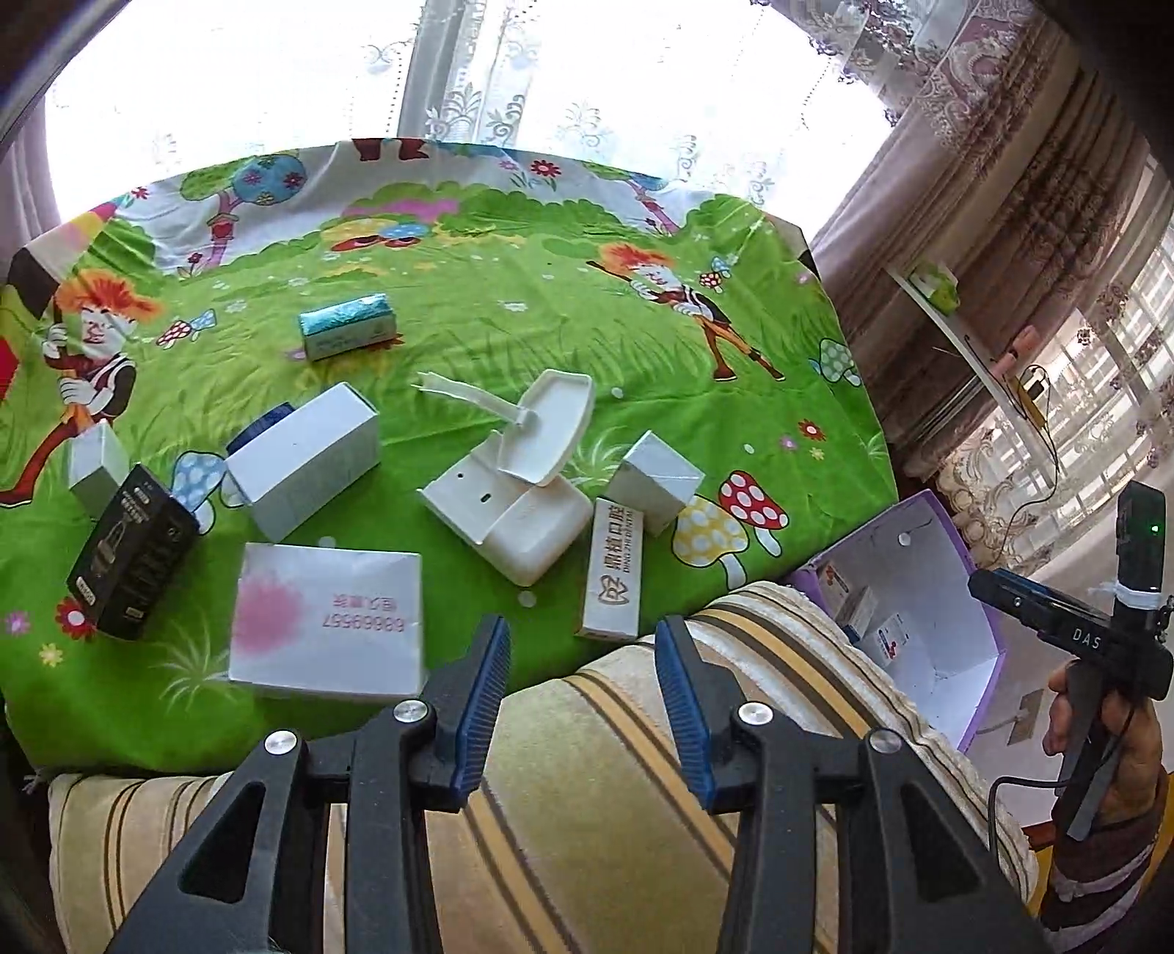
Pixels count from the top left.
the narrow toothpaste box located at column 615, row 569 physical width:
3 centimeters
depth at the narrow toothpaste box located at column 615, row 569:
24 centimeters
